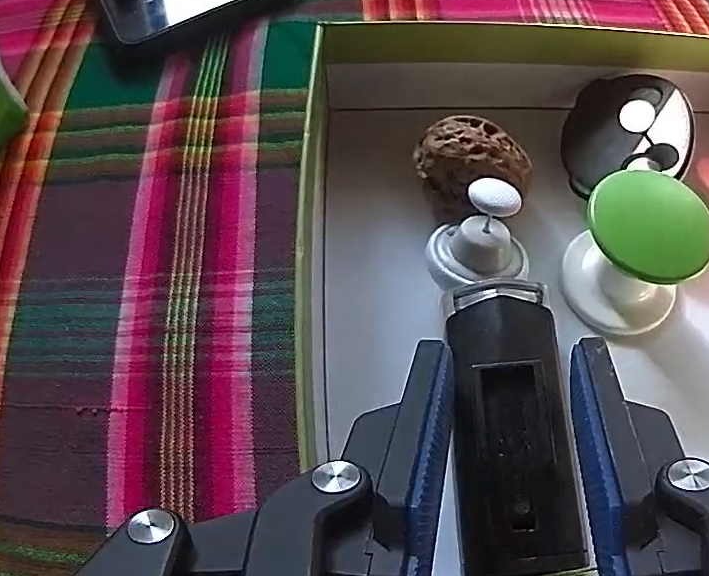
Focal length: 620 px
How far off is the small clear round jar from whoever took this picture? No small clear round jar in view, so I can't say.
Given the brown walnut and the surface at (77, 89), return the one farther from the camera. Given the brown walnut and the surface at (77, 89), the farther one from the lens is the surface at (77, 89).
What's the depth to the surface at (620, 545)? The scene depth at the surface at (620, 545) is 7.1 cm.
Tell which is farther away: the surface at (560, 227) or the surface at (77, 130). Between the surface at (560, 227) and the surface at (77, 130), the greater distance from the camera belongs to the surface at (77, 130).
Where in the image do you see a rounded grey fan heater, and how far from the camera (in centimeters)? I'd need a view that shows the rounded grey fan heater, and this one doesn't.
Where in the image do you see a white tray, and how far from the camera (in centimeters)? (380, 79), 17.9 cm
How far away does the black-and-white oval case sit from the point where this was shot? The estimated depth of the black-and-white oval case from the camera is 15.6 cm.
